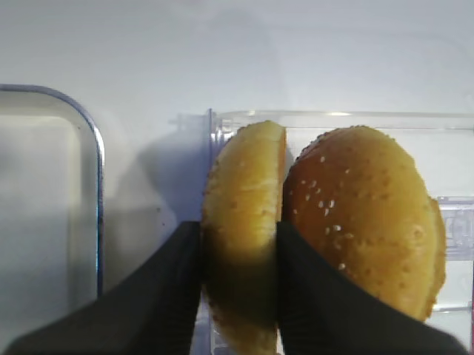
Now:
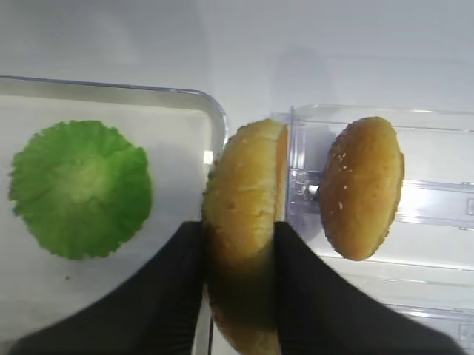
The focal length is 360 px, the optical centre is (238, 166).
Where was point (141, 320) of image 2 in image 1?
on the gripper
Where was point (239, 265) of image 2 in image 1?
moved
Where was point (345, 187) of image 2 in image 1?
hidden
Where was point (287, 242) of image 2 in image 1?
on the gripper
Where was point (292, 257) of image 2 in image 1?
on the gripper
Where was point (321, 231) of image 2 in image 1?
hidden
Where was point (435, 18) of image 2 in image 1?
out of view
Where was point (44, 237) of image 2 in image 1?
out of view
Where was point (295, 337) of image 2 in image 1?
on the gripper
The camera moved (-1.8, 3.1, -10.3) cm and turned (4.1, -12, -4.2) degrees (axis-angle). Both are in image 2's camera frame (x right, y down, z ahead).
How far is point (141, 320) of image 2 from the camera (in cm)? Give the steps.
Same point in image 1: it moves with the camera, so can't triangulate
Estimated depth ≈ 6.3 cm
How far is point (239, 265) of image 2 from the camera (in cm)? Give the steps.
Same point in image 1: it moved, so can't triangulate
Estimated depth ≈ 10.8 cm
